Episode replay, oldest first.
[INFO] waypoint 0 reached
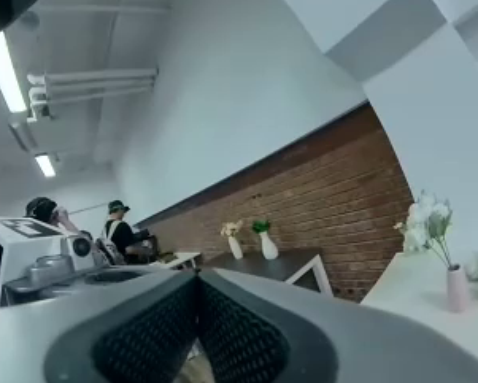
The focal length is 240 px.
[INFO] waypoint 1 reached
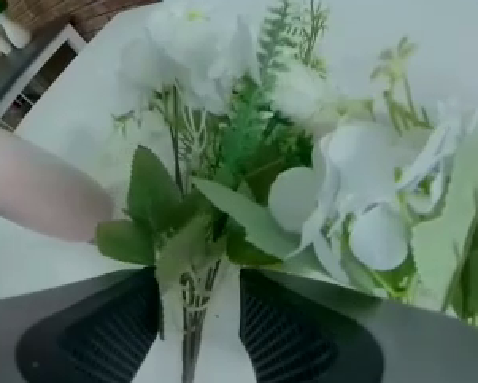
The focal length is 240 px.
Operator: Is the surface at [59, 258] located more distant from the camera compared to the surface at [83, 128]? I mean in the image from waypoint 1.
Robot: nope
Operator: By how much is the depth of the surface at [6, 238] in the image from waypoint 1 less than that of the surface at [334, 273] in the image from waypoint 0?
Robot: 126cm
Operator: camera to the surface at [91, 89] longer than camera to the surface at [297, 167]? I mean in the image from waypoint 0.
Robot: yep
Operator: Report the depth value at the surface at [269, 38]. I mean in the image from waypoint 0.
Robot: 111cm
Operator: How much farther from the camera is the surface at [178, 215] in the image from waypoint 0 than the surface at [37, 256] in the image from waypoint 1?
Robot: 296cm
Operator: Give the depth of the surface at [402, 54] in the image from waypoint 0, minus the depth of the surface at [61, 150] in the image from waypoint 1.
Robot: 43cm
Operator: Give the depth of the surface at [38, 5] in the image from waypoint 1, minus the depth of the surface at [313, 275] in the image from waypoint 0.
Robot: -91cm
